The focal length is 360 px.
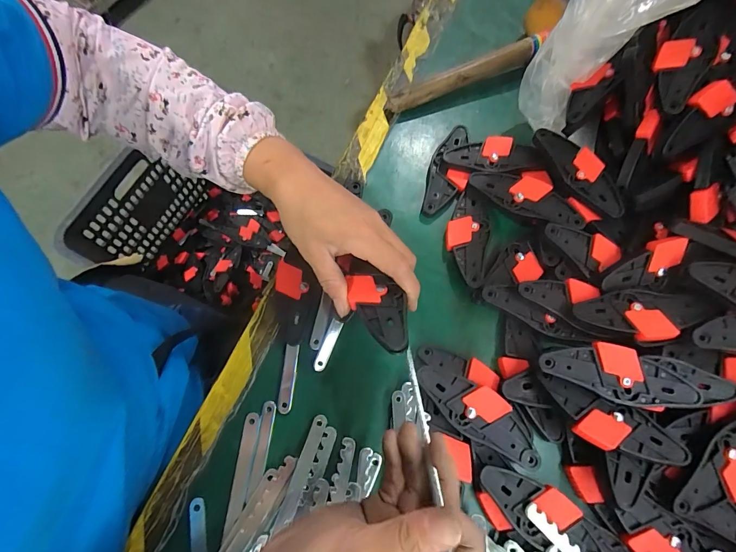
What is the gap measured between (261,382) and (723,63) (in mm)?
546

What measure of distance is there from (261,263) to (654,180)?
0.763 m

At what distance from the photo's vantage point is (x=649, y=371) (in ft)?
1.027

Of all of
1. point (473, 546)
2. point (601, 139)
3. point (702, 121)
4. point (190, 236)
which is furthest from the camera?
point (190, 236)

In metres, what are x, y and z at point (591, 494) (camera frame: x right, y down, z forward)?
(0.198, 0.193, 0.324)

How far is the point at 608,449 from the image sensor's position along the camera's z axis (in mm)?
304

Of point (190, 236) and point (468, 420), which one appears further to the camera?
point (190, 236)

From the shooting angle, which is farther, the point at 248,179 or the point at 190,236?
the point at 190,236

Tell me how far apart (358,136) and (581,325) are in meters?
0.320

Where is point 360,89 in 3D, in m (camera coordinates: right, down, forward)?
(-0.028, -0.703, 1.375)

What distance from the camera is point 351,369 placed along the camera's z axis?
0.359 meters

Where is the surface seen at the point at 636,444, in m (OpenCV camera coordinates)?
(0.224, 0.141, 0.305)

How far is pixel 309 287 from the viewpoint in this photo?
0.373 m

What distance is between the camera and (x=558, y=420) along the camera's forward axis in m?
0.348

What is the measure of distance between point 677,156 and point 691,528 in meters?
0.339

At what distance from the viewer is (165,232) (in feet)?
3.292

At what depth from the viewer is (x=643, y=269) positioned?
0.351 metres

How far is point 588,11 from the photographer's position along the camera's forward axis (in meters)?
0.342

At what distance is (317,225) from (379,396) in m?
0.175

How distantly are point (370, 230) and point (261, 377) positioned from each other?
0.596ft

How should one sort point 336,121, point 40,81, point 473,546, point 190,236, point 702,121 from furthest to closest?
point 336,121 > point 190,236 > point 702,121 > point 40,81 > point 473,546

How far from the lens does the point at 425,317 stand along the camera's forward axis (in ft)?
1.237

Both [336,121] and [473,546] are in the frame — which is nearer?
[473,546]
